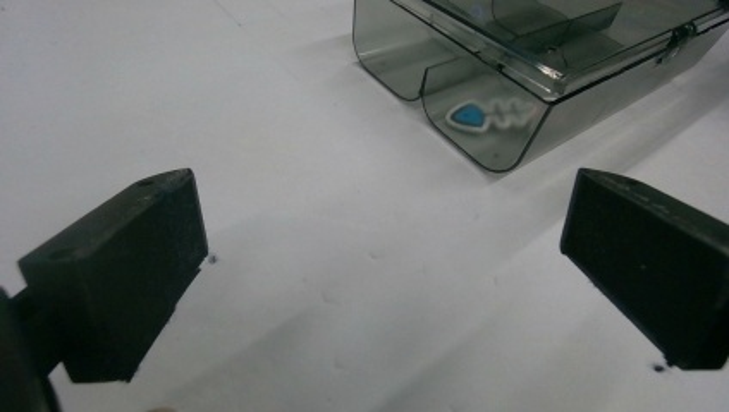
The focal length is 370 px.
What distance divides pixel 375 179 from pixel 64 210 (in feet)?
0.391

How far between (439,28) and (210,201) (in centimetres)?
12.0

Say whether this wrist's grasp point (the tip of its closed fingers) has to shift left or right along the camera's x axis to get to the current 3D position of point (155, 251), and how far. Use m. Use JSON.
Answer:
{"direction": "left", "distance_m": 0.044}

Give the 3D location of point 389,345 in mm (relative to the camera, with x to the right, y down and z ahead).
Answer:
(8, 45, 119)

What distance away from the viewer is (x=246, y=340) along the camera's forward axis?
115 mm

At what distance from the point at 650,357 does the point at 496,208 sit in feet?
0.242

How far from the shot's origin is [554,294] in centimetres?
13.8

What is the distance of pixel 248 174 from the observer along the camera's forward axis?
0.157 meters

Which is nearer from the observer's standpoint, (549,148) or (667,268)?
(667,268)

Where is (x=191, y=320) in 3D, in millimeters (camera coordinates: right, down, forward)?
(-54, 36, 117)

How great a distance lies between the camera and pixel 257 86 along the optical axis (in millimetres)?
195

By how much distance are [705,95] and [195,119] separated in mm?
310

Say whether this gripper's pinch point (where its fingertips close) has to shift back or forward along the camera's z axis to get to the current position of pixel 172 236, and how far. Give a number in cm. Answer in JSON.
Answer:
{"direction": "back", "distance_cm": 3.3}

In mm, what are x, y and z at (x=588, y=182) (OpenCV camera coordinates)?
(49, -5, 82)

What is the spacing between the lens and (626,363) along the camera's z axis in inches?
4.89

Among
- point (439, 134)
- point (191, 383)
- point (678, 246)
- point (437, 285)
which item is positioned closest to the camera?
point (678, 246)

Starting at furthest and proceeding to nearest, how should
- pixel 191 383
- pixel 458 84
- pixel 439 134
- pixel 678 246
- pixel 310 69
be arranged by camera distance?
pixel 310 69
pixel 439 134
pixel 458 84
pixel 191 383
pixel 678 246

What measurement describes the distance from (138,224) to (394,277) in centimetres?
8.9

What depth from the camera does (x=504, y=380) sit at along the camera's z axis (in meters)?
0.117

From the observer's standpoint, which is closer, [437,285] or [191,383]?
[191,383]

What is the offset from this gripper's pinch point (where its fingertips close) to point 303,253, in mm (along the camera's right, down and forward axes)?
(-27, 22, 29)

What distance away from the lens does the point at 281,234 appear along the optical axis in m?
0.140

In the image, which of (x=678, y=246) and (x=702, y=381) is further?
(x=702, y=381)

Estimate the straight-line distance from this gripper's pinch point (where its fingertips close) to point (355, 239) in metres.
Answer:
0.040

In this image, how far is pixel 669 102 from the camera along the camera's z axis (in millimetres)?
231

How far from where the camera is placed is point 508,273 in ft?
0.462

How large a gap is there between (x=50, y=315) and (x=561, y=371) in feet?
0.438
